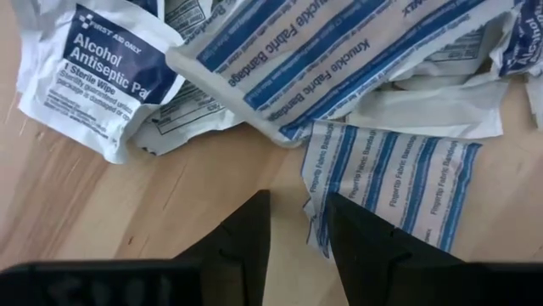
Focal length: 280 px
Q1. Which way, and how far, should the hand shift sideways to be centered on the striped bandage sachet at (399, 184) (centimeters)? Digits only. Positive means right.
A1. 4.1

